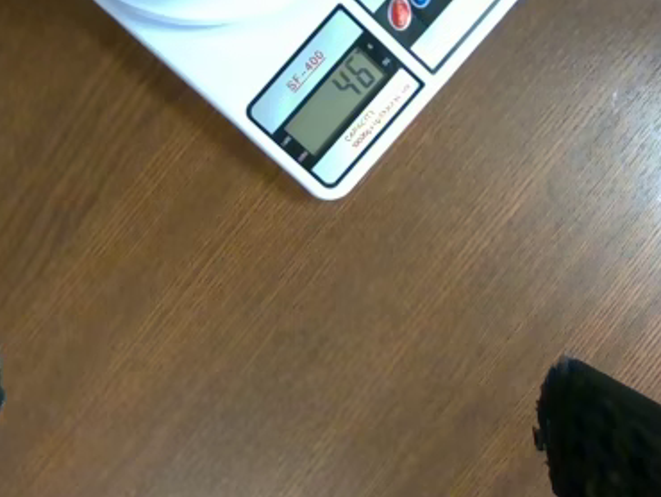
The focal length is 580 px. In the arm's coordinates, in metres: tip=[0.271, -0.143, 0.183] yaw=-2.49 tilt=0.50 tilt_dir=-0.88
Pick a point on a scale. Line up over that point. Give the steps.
Scale: pixel (320, 42)
Spot straight below the gripper: (286, 264)
Gap right in the picture: about 0.016 m
Gap up in the picture: about 0.105 m
Picture right, in the arm's axes = (cos(yaw), sin(yaw)) = (cos(-2.49), sin(-2.49)) = (-0.795, -0.606)
Picture up, in the arm's axes = (-sin(yaw), cos(yaw)) = (0.606, -0.795)
Move = gap right * picture right + gap up * picture up = 0.016 * (-0.795, -0.606) + 0.105 * (0.606, -0.795) = (0.051, -0.093) m
Target = tip + move = (0.271, -0.143) + (0.051, -0.093) = (0.322, -0.236) m
Distance to move = sqrt(0.051^2 + (-0.093)^2) = 0.106 m
Lined up before the move (within 0.02 m)? 0.106 >= 0.02, so no
